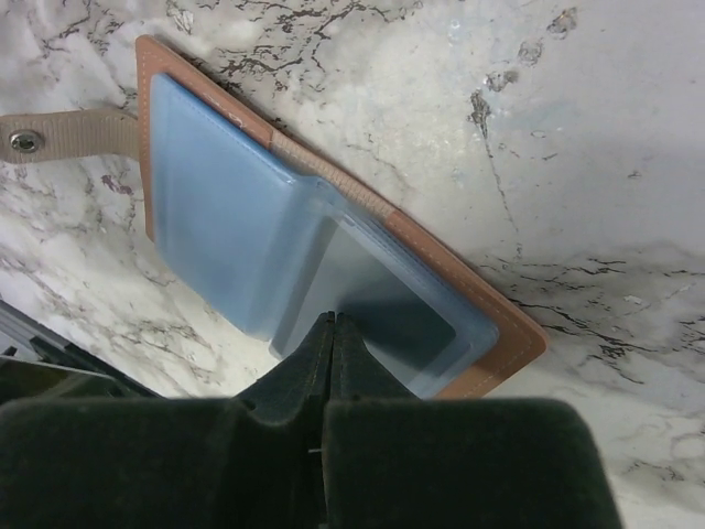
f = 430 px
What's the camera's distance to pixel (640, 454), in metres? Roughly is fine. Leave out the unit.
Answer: 0.13
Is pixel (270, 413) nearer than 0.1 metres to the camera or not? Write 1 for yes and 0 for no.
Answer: 1
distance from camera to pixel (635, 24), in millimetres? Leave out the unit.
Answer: 77
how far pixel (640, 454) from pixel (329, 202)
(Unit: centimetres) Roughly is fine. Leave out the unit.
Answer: 12
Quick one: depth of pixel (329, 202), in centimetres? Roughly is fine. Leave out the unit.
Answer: 13
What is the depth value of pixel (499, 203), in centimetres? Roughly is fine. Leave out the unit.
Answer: 11
